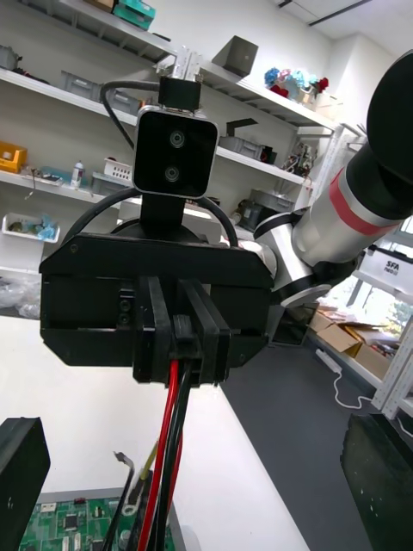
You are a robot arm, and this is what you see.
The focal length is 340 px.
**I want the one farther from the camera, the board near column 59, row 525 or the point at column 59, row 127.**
the point at column 59, row 127

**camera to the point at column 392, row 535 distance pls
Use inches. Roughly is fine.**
3 in

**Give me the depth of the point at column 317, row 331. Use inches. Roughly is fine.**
128 in

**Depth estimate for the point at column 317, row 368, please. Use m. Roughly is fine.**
2.97 m

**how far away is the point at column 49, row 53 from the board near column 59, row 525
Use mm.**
2947 mm

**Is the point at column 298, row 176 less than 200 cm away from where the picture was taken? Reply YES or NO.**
NO

